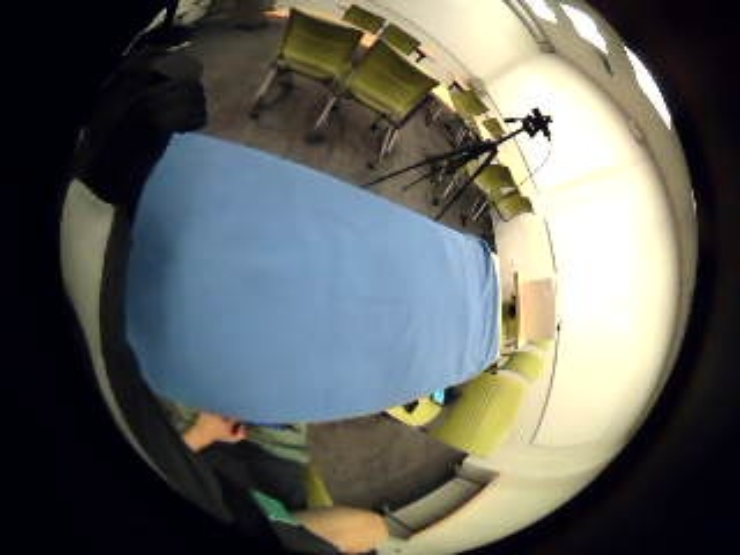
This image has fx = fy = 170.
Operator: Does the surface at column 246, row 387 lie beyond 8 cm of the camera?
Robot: yes
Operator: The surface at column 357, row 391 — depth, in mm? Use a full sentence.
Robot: Looking through the camera, the surface at column 357, row 391 is about 282 mm away.
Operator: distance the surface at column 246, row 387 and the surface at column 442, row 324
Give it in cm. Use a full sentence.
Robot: The actual distance between the surface at column 246, row 387 and the surface at column 442, row 324 is close to 45.0 cm.
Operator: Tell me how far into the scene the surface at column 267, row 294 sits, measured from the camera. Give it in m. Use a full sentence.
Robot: The surface at column 267, row 294 sits 0.229 m from the camera.
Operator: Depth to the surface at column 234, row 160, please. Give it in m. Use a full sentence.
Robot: Measured from the camera, the surface at column 234, row 160 is 0.216 m away.
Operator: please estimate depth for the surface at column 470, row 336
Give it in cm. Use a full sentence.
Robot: The surface at column 470, row 336 appears at a camera distance of 50.9 cm.
